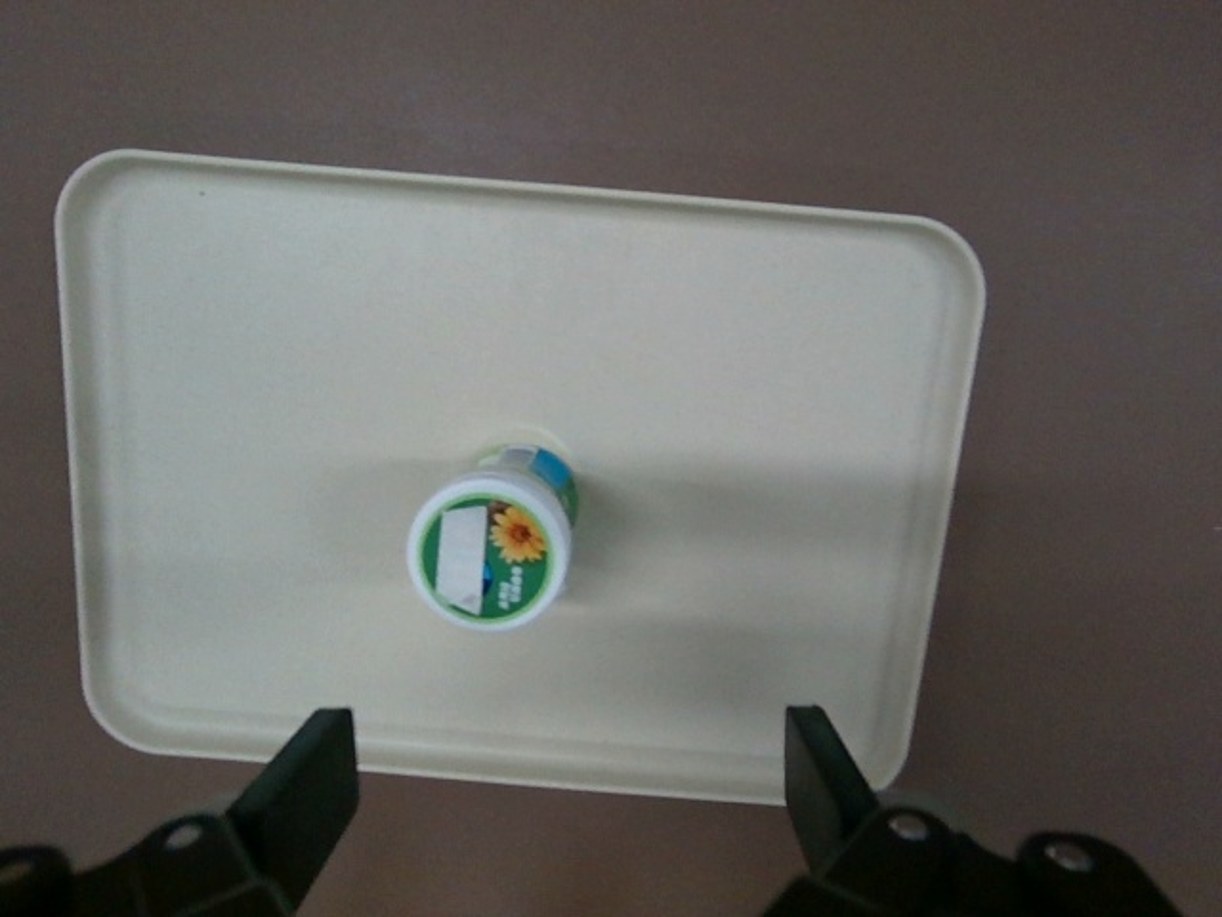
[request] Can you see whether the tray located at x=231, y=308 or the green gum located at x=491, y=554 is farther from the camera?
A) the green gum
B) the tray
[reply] B)
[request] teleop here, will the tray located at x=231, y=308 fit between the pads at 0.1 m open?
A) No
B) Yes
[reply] A)
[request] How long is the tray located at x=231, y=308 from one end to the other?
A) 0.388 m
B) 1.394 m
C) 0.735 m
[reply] A)
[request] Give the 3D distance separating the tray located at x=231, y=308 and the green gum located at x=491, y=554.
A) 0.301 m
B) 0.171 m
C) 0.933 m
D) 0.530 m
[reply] B)
